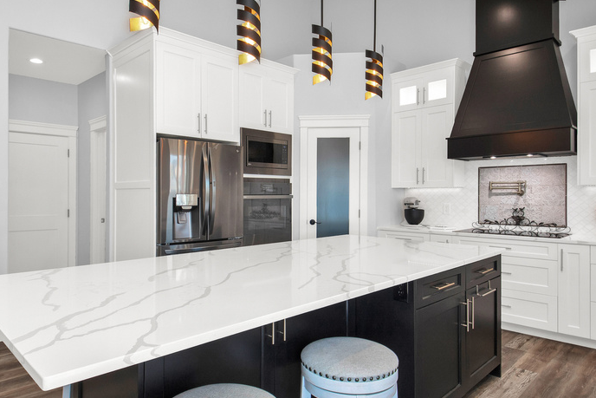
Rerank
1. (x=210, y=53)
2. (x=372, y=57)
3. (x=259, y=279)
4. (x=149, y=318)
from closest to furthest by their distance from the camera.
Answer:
(x=149, y=318) < (x=259, y=279) < (x=372, y=57) < (x=210, y=53)

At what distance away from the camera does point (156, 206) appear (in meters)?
3.32

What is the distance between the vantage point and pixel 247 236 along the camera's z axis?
4.02m

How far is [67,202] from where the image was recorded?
5.12 m

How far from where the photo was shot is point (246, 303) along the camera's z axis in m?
1.34

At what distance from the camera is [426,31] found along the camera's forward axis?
16.5 feet

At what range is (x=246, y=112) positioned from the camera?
4.06 meters

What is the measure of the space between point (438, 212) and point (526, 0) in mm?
2228

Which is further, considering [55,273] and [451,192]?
[451,192]

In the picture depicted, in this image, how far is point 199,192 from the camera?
3.55 meters

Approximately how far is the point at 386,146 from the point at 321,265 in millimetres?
3175

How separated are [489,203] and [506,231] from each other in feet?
1.55

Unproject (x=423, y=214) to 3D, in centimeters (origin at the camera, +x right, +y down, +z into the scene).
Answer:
(142, 18, 489)

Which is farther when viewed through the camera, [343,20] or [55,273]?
[343,20]

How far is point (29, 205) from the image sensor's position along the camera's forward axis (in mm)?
4810

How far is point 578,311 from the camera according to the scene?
357cm

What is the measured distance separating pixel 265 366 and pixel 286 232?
2.68 meters

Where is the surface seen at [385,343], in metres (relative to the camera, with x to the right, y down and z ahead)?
(0.43, 0.72, 2.11)

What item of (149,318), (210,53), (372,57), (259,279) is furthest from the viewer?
(210,53)

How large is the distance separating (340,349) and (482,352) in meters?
1.38

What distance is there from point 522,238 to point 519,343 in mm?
909

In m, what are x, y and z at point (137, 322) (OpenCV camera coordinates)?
(-0.44, 0.34, 1.14)

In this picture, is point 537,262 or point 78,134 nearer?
point 537,262
